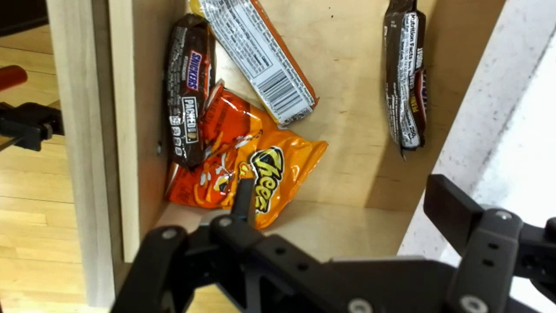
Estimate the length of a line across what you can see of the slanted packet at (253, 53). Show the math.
Real span ~ 4.0 cm
Edge pixels: (237, 66), (279, 35)
Apparent span = sqrt((279 - 237)**2 + (66 - 35)**2) = 52 px
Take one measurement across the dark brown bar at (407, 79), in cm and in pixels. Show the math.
Real span ~ 3.3 cm
Edge pixels: (385, 79), (425, 79)
Apparent span = 425 - 385 = 40 px
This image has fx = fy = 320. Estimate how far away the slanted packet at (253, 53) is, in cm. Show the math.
Depth = focal length * real span / apparent span = 320 * 4.0 / 52 = 24.6 cm
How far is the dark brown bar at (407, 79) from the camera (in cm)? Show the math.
Depth = focal length * real span / apparent span = 320 * 3.3 / 40 = 26.4 cm
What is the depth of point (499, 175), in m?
0.15
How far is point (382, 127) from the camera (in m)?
0.30
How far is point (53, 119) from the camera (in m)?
0.28
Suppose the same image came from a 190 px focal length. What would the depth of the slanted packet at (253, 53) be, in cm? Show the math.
Depth = focal length * real span / apparent span = 190 * 4.0 / 52 = 14.6 cm
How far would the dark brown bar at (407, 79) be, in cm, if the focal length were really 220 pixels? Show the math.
Depth = focal length * real span / apparent span = 220 * 3.3 / 40 = 18.1 cm
